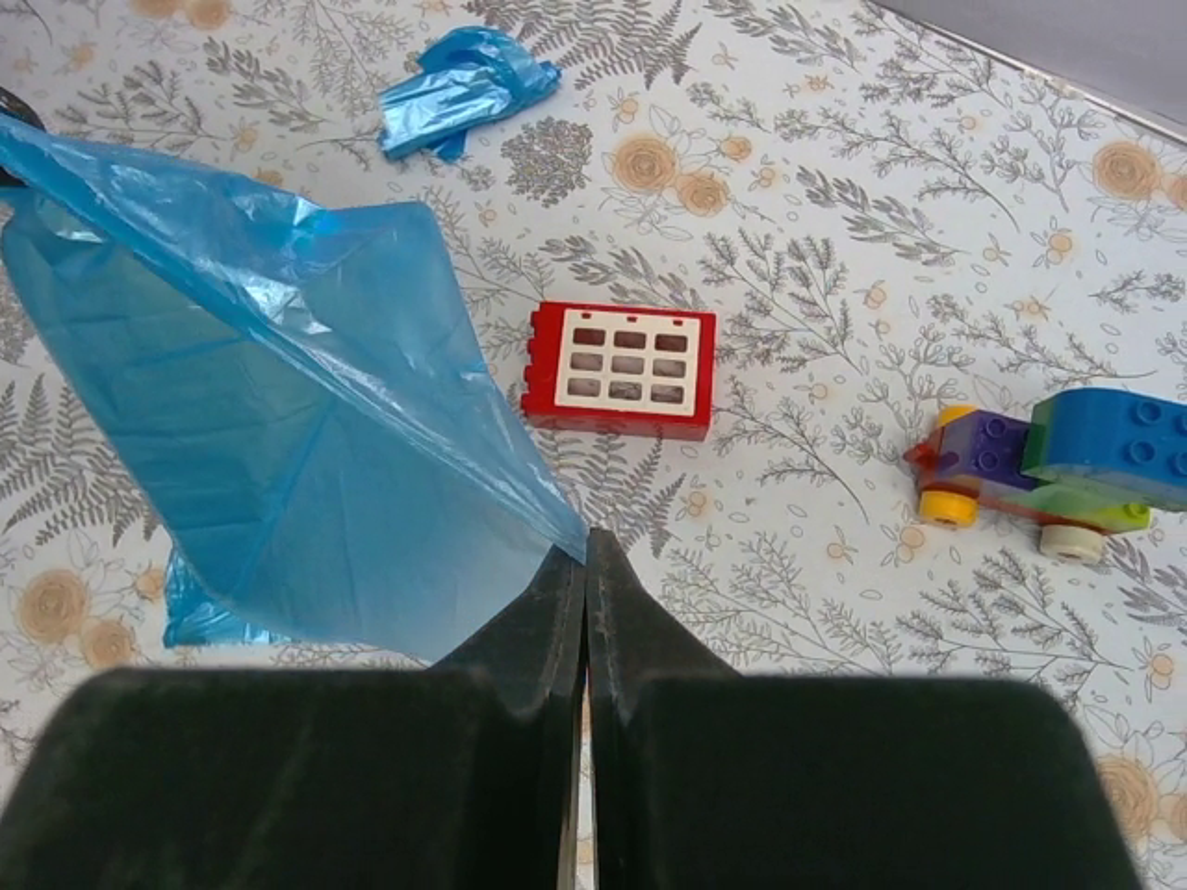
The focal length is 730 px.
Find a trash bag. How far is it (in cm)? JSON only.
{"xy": [290, 343], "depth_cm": 11.9}
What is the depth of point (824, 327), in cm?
42.1
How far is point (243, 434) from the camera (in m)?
0.180
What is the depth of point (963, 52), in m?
0.459
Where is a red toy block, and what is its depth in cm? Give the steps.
Pixel: (612, 369)
Opposite edges: (528, 361), (711, 377)
Span in pixels = √((711 − 528)² + (377 − 361)²) = 184 px
Real span ≈ 9.7 cm
Distance = focal length × real span ÷ span in pixels = 730 × 9.7 ÷ 184 = 38.5 cm
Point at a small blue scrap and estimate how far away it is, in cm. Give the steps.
Pixel: (479, 78)
Opposite edges: (381, 146), (522, 47)
Span in pixels = √((522 − 381)² + (146 − 47)²) = 172 px
Real span ≈ 10.4 cm
Distance = focal length × real span ÷ span in pixels = 730 × 10.4 ÷ 172 = 44.1 cm
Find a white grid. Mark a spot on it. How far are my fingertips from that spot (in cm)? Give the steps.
Where the fingertips would meet: at (587, 547), depth ≈ 14.9 cm
White grid: at (677, 390), depth ≈ 38.2 cm
Forward = object depth − fingertip depth = 38.2 − 14.9 = 23.3 cm
Right of the fingertips ≈ 4.5 cm
Down from the fingertips ≈ -5.2 cm
Distance = √(forward² + right² + down²) = √(23.3² + 4.5² + (-5.2)²) = 24.3 cm
